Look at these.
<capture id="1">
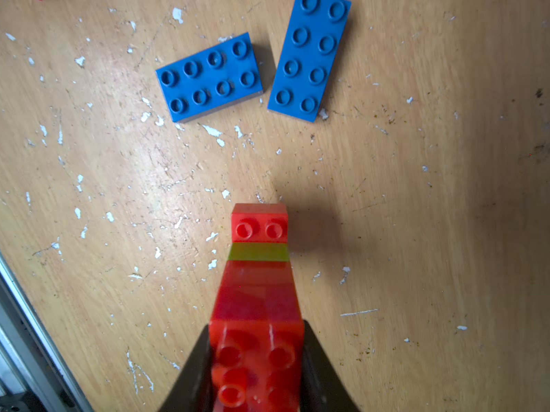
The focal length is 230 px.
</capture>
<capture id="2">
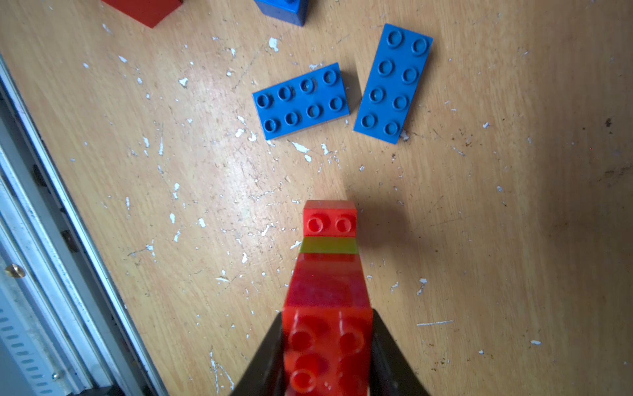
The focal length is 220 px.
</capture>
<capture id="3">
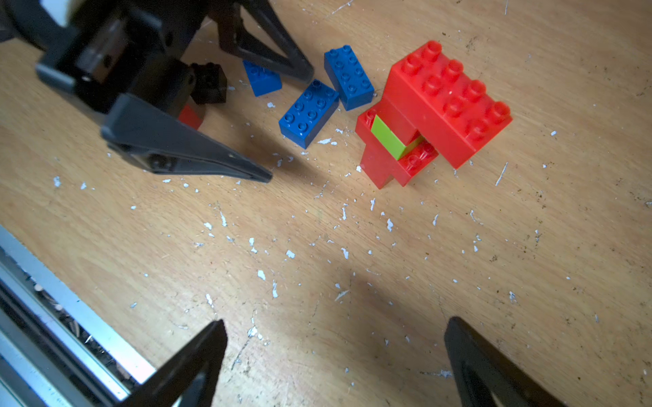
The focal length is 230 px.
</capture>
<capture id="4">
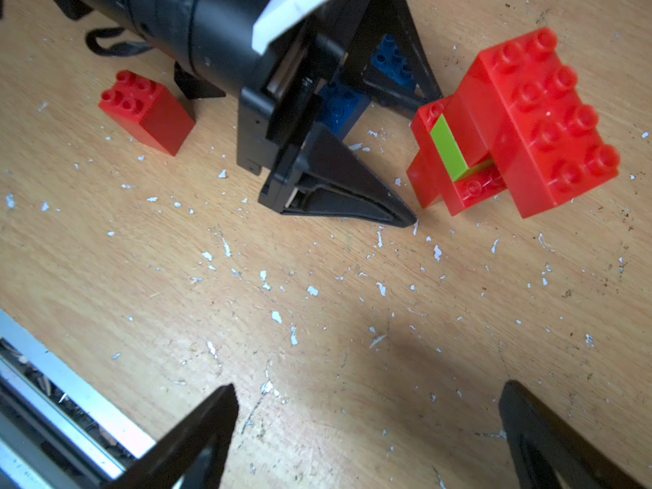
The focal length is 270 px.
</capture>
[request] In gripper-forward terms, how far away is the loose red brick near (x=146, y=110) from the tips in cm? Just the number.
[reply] 13.7
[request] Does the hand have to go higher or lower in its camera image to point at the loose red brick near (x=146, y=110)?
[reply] up
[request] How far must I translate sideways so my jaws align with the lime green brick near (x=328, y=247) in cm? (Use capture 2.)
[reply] 0.3 to the right
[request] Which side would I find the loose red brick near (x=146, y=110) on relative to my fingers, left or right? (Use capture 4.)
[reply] left
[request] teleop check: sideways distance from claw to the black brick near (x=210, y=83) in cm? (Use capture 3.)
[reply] 12.3 to the left
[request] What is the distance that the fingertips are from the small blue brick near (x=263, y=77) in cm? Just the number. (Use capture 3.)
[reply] 23.6
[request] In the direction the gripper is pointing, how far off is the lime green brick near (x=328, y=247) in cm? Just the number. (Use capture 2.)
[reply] 3.1
